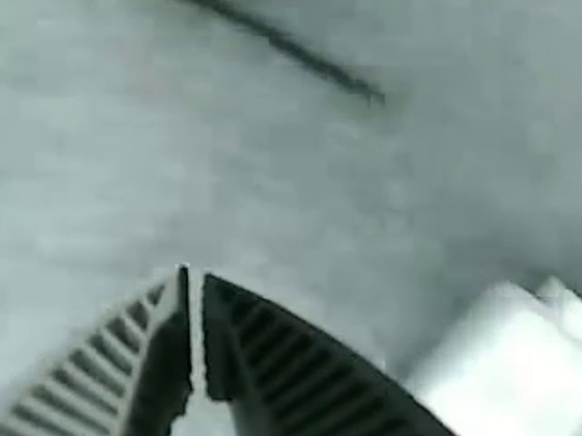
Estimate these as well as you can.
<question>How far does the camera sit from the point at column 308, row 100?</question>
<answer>21.0 cm.</answer>
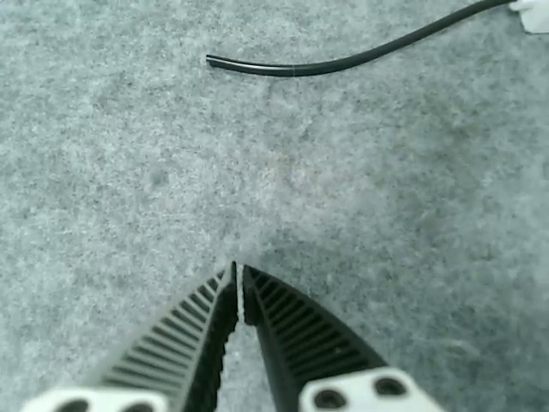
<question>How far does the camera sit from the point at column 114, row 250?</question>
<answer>15.4 cm.</answer>
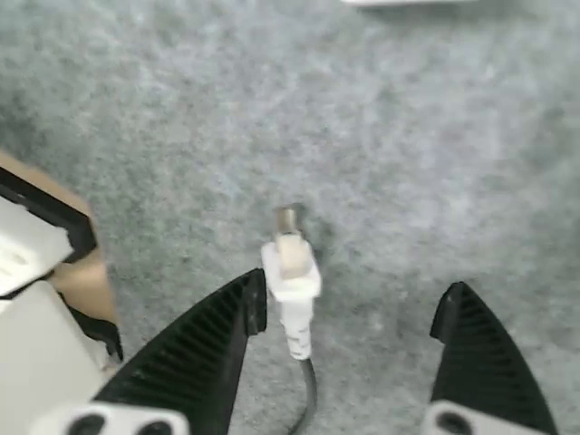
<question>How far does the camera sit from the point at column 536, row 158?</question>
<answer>10.2 cm.</answer>
